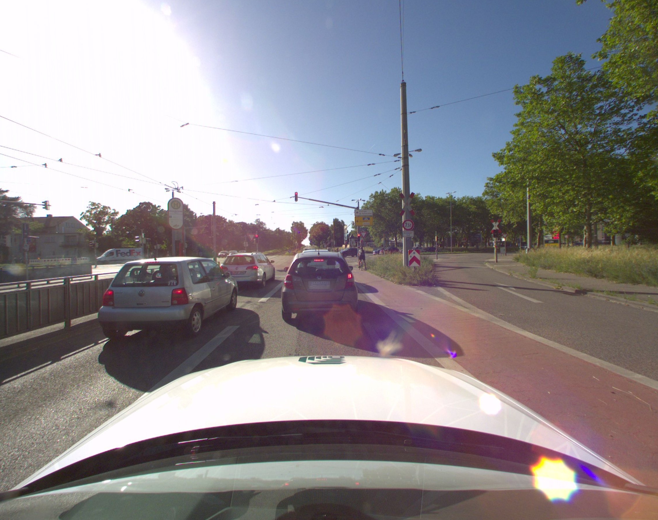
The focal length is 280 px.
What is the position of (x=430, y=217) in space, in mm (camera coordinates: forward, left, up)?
(79946, -28265, 11841)

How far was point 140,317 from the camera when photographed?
471 cm

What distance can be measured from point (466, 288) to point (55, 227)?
100 meters

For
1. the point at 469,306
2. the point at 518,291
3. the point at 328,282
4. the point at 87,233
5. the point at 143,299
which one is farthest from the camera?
the point at 87,233

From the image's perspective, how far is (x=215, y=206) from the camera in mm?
14185

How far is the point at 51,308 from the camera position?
5072 millimetres

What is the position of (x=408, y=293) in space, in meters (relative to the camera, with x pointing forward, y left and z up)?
(9.94, -2.75, -1.13)

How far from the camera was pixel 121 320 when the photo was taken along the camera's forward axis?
15.0 feet

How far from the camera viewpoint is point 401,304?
7949mm

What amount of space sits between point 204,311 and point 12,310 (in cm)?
295

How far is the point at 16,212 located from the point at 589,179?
298 feet

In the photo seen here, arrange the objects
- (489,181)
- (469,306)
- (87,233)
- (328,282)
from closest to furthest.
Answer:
(328,282) < (469,306) < (489,181) < (87,233)

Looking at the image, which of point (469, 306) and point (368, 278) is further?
point (368, 278)

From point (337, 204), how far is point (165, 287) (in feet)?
83.0

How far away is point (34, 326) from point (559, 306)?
1162cm

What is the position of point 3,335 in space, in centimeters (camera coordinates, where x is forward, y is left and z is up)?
(429, 518, -119)

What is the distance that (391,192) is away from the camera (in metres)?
76.0

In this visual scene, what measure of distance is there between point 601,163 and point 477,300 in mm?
19886

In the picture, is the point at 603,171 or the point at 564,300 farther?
the point at 603,171

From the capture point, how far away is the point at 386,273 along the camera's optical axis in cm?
1541

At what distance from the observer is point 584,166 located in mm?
20756

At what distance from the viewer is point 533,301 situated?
8471mm

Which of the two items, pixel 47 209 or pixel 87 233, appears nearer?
pixel 47 209
